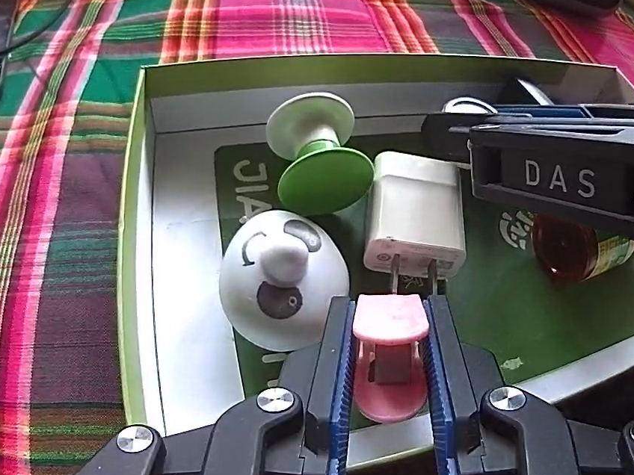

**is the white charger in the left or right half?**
right

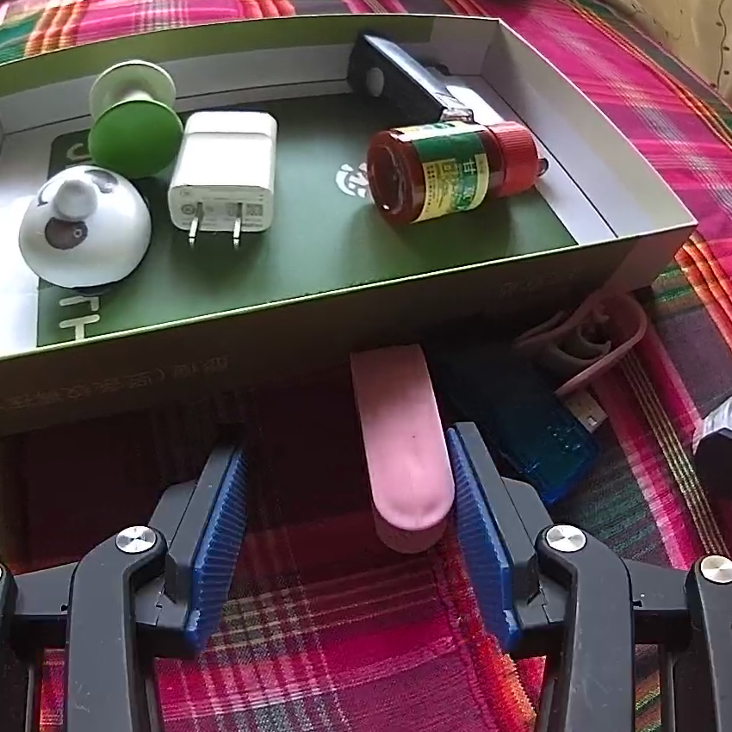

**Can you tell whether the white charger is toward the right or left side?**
left

